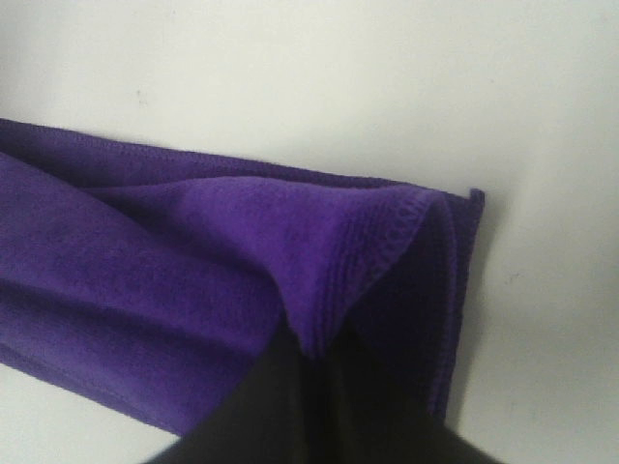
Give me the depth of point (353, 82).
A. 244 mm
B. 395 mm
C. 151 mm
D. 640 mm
C.
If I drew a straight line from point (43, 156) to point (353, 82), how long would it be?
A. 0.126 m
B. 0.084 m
A.
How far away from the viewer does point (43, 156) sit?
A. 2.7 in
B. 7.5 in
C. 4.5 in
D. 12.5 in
B.
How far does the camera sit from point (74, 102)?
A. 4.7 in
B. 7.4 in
B.
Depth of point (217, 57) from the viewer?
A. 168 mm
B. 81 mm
A.
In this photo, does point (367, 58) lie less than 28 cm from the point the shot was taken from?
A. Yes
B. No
A.
